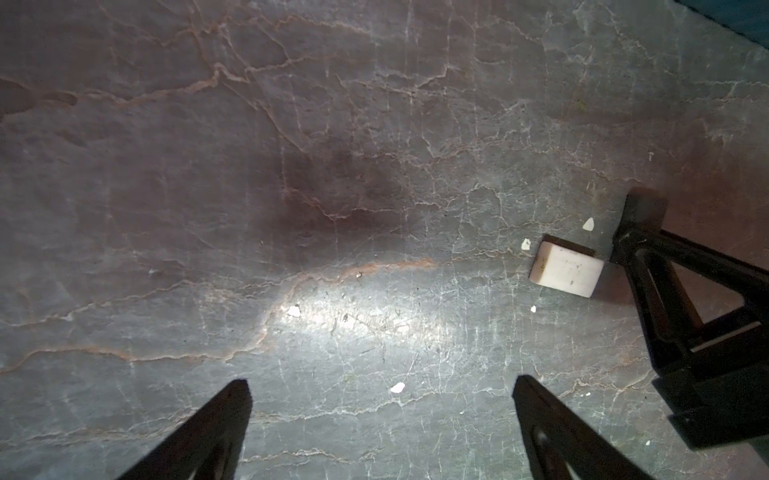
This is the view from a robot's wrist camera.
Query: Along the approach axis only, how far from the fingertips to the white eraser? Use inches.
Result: 3 inches
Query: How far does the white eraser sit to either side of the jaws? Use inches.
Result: right 5 inches
